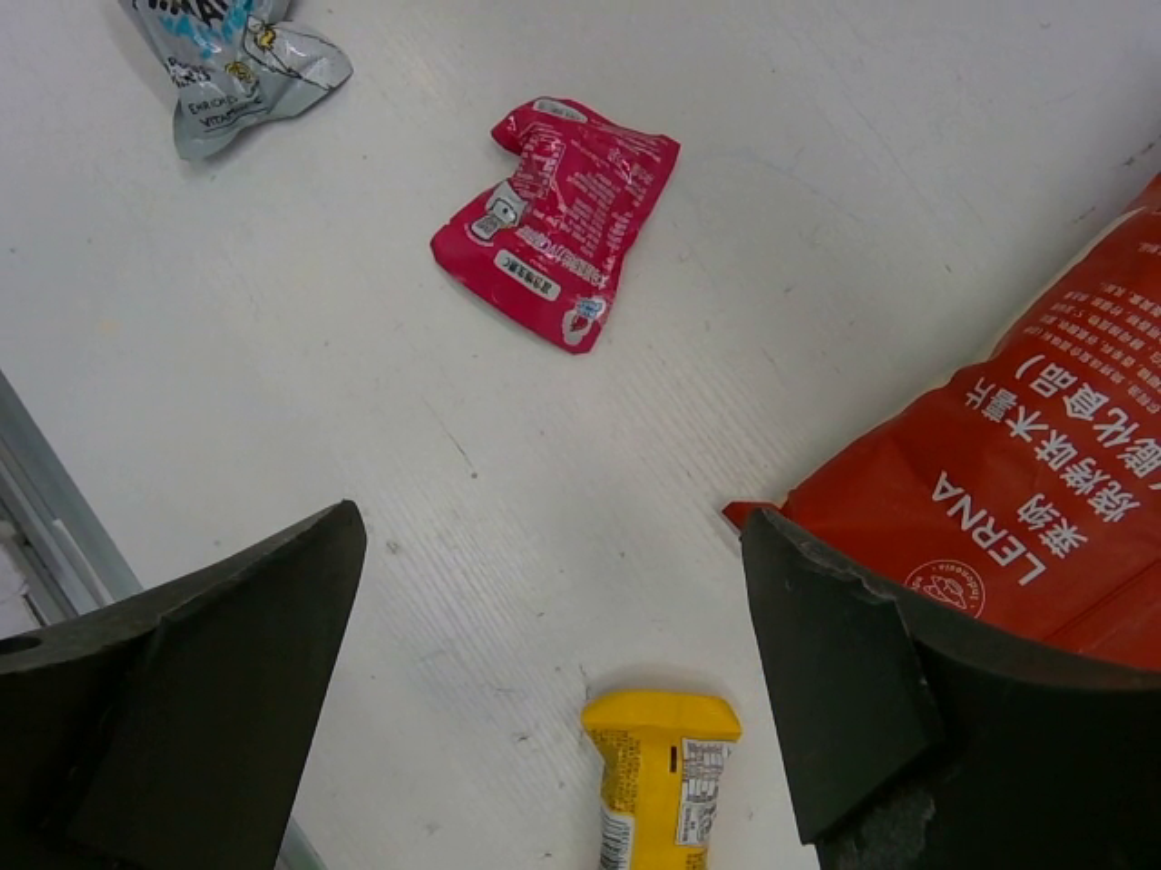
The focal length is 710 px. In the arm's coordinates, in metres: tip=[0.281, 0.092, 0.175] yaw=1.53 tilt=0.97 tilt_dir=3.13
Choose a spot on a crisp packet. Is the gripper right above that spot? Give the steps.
Crisp packet: at (537, 245)
Where the gripper would land: (582, 512)
Gap right in the image ≈ -0.018 m
Gap up in the image ≈ 0.109 m
Image right, in the arm's axes = (cos(yaw), sin(yaw)) = (cos(1.53), sin(1.53)) = (0.041, 0.999)
Image up, in the arm's axes = (-sin(yaw), cos(yaw)) = (-0.999, 0.041)
Move = gap right * image right + gap up * image up = -0.018 * (0.041, 0.999) + 0.109 * (-0.999, 0.041) = (-0.110, -0.014) m
Goal = tip + move = (0.281, 0.092) + (-0.110, -0.014) = (0.171, 0.078) m
Length of the move = sqrt((-0.110)^2 + (-0.014)^2) = 0.111 m
Lined up (within 0.02 m)? 0.111 >= 0.02, so no
